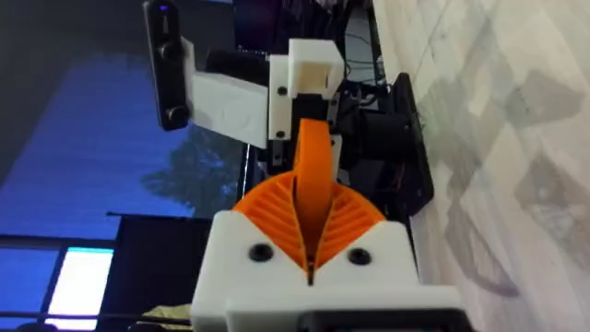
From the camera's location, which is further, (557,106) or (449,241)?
(449,241)

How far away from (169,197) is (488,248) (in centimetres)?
221.1

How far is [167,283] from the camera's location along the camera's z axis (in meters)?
1.68

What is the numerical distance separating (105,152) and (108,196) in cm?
31.8

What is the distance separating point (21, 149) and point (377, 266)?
276.1 cm

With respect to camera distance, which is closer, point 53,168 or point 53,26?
point 53,168

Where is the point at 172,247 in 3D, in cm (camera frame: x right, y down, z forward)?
(-65.6, 45.1, 175.1)

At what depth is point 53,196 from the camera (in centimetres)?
211.3

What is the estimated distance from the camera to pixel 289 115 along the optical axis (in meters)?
0.28

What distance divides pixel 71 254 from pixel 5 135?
3.096 feet

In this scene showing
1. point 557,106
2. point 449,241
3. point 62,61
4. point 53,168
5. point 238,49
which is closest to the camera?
point 557,106

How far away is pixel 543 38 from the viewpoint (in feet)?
0.83

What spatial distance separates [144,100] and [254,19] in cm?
117.9

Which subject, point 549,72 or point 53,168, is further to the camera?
point 53,168

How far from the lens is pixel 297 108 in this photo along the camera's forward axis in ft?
0.92

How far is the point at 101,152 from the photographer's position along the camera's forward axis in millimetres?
2277

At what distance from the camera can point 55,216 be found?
207.4 centimetres

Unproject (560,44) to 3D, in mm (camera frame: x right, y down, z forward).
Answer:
(185, -83, 239)

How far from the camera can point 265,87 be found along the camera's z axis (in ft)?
1.09

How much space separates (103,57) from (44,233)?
134.0 cm

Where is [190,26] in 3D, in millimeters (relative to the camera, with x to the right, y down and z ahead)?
(-904, -1122, 2800)

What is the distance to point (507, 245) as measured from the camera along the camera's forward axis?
269 millimetres

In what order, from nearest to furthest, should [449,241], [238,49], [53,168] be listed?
[449,241]
[238,49]
[53,168]
